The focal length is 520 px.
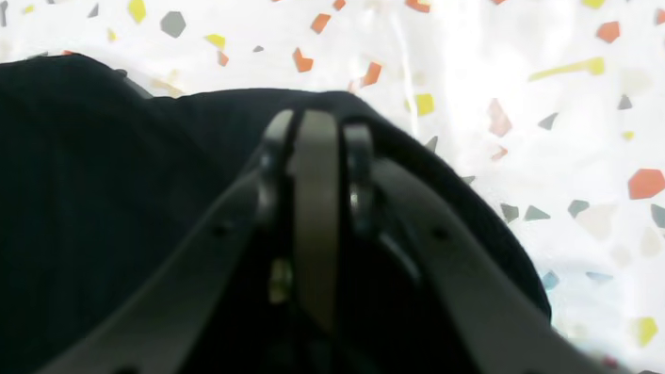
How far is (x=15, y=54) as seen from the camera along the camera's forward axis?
0.289 meters

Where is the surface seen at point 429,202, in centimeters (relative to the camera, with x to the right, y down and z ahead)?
(1.8, 0.3, 9.5)

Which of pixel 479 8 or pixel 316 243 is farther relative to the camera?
pixel 479 8

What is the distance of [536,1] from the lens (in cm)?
21.6

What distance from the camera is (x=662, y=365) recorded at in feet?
0.676

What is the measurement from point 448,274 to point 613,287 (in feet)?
0.551

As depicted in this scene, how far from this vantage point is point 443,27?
0.743 ft

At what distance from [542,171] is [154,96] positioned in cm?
19.0

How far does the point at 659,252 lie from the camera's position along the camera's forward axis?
20.6cm

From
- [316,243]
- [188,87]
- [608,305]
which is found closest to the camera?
[316,243]

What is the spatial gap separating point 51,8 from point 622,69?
0.934ft

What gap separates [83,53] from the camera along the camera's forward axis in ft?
0.909

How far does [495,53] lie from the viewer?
8.69 inches

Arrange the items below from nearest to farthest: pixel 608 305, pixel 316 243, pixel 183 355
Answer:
pixel 183 355, pixel 316 243, pixel 608 305

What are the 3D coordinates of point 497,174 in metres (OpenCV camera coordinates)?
(0.071, -0.005, 0.222)

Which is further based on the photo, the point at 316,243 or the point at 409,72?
the point at 409,72

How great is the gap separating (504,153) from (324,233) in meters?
0.147

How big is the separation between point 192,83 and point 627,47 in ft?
0.641

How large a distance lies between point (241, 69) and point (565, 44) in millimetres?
145

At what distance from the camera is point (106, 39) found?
0.273 meters

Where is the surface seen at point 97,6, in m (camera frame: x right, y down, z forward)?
(-0.125, -0.096, 0.274)

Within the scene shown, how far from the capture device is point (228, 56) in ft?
0.834
